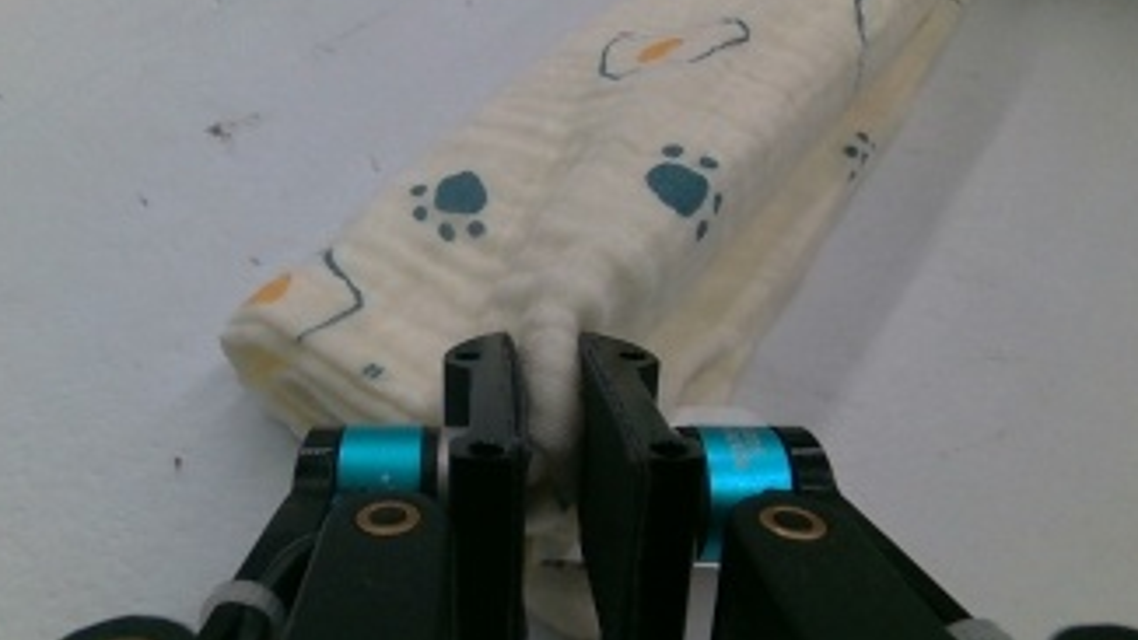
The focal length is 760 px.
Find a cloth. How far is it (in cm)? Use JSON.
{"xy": [625, 201], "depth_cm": 12.2}
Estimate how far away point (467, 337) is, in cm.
11.0
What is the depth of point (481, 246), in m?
0.122
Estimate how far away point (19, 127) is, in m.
0.180
